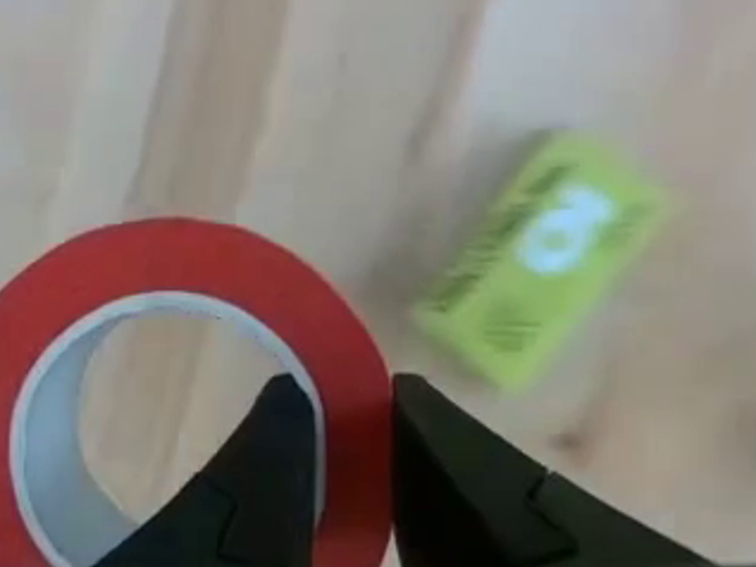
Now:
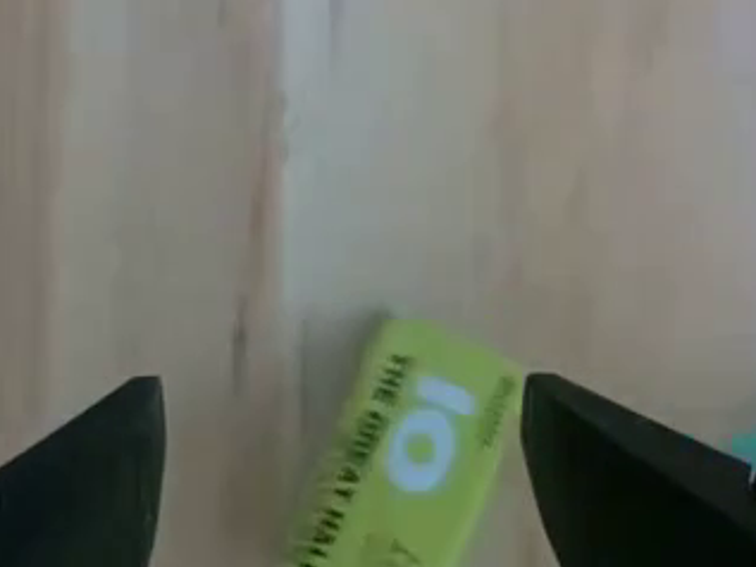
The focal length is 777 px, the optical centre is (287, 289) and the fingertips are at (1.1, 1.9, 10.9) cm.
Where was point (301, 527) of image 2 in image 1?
[441, 279]
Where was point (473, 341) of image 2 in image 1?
[622, 164]
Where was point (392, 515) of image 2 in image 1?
[519, 285]
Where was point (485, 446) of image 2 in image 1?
[612, 249]
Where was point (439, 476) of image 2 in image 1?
[567, 263]
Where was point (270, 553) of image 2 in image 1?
[411, 297]
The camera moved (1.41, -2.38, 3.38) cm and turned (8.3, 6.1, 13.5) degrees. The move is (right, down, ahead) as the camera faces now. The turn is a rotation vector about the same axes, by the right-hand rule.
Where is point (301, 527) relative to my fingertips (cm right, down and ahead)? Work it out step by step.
Same point in image 1: (441, 279)
Lens distortion: small
Without the rotation = (441, 279) rotated by (-8.3, -6.1, -13.5) degrees = (364, 365)
Shift in y = 365 - 527 = -162 px
Pixels from centre = 365 - 289 = 76 px
Depth = (focal length · move down - pixels from centre · move ahead) / shift = (777 · (-2.38) - 76 · 3.38) / (-162) = (-1849.26 - 256.88) / (-162) = -2106.14 / (-162) = 13.0 cm
Right of the camera = (x - centre x) · depth / focal length = (301 - 287) · 13.0 / 777 = 0.2 cm
Down from the camera = (y - centre y) · depth / focal length = (527 - 289) · 13.0 / 777 = 4.0 cm
From the fingertips = (right, down, depth) - fingertips = (0.2, 4.0, 13.0) - (1.1, 1.9, 10.9) = (-0.9, 2.1, 2.1) cm
Would the fingertips close on that exact spot? no
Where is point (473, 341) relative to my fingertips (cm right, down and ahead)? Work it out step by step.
Same point in image 1: (622, 164)
Lens distortion: small
Without the rotation = (622, 164) rotated by (-8.3, -6.1, -13.5) degrees = (500, 218)
Shift in y = 218 - 341 = -123 px
Pixels from centre = 218 - 289 = -71 px
Depth = (focal length · move down - pixels from centre · move ahead) / shift = (777 · (-2.38) - (-71) · 3.38) / (-123) = (-1849.26 - (-239.98)) / (-123) = -1609.28 / (-123) = 13.1 cm
Right of the camera = (x - centre x) · depth / focal length = (473 - 287) · 13.1 / 777 = 3.1 cm
Down from the camera = (y - centre y) · depth / focal length = (341 - 289) · 13.1 / 777 = 0.9 cm
From the fingertips = (right, down, depth) - fingertips = (3.1, 0.9, 13.1) - (1.1, 1.9, 10.9) = (2.0, -1.0, 2.2) cm
Would the fingertips close on that exact spot? no
